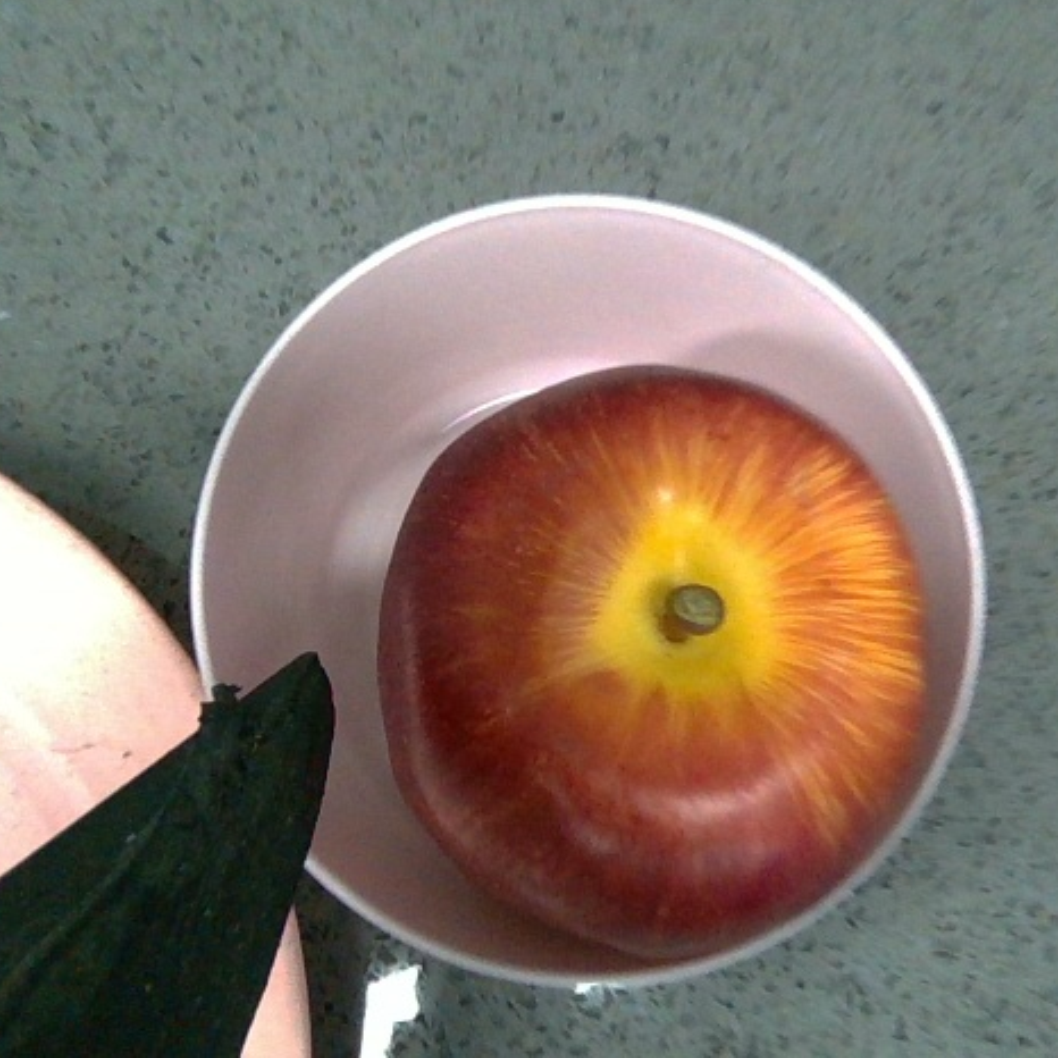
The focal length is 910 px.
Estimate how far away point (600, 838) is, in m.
0.100
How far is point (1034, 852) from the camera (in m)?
0.177
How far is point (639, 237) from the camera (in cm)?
14.6
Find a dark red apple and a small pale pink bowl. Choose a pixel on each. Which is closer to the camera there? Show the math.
Dark red apple: at (655, 650), depth ≈ 10.3 cm
Small pale pink bowl: at (346, 421), depth ≈ 14.7 cm
Compare the depths: 10.3 < 14.7
Closer to the camera: dark red apple
